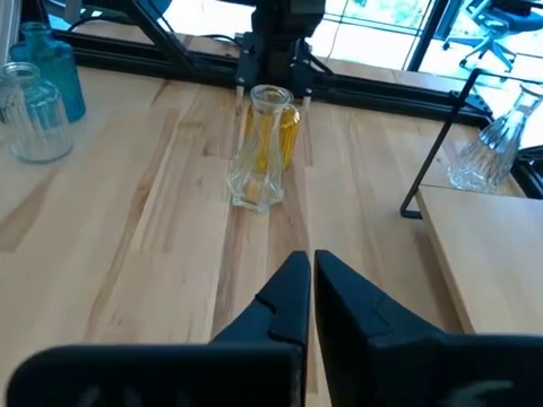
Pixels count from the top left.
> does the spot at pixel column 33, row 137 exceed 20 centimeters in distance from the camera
yes
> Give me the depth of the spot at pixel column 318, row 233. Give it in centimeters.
40.0 centimeters
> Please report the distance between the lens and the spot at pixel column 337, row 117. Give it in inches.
23.0 inches
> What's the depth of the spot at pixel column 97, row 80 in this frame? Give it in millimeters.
551 millimeters
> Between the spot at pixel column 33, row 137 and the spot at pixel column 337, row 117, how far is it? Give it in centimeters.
41.3 centimeters
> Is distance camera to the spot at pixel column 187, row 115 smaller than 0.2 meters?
no
